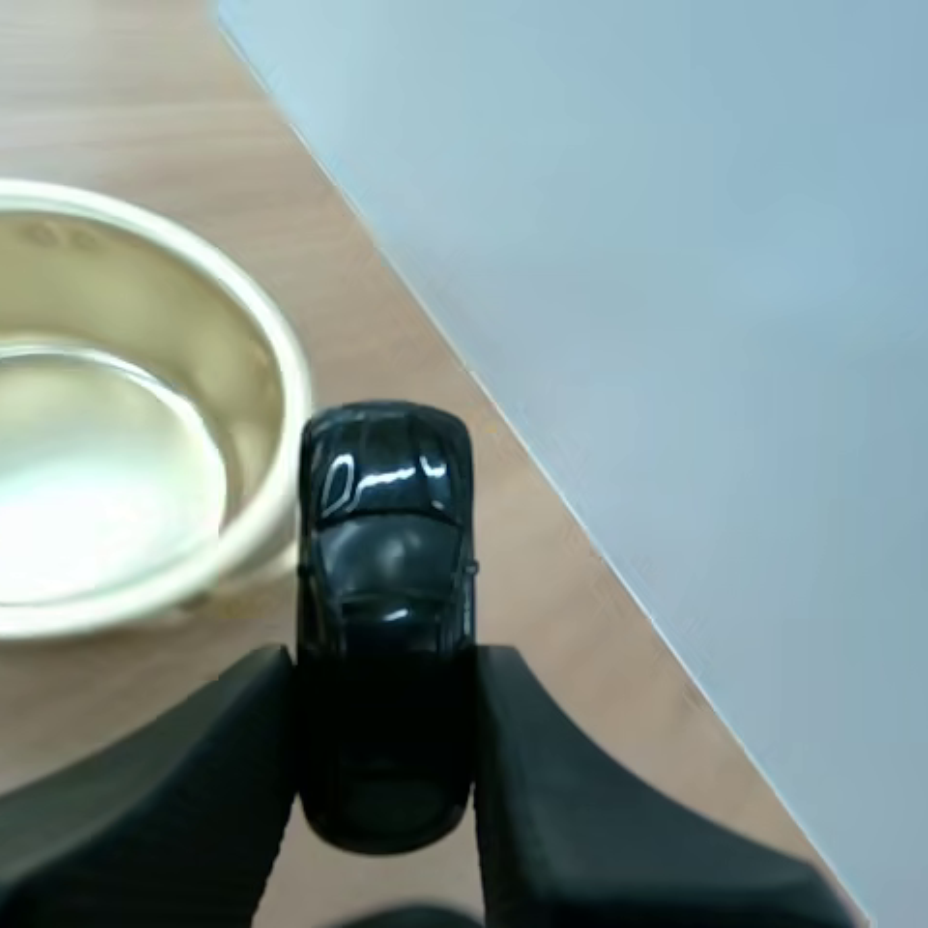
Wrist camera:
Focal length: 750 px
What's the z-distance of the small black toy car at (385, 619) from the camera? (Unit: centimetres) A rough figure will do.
10 centimetres.
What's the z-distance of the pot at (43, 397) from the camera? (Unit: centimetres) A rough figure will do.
29 centimetres.
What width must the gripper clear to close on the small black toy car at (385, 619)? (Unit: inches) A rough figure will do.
1 inch.
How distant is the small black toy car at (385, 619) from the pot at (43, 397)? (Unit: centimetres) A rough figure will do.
24 centimetres.
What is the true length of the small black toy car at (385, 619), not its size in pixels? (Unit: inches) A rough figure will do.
3 inches.
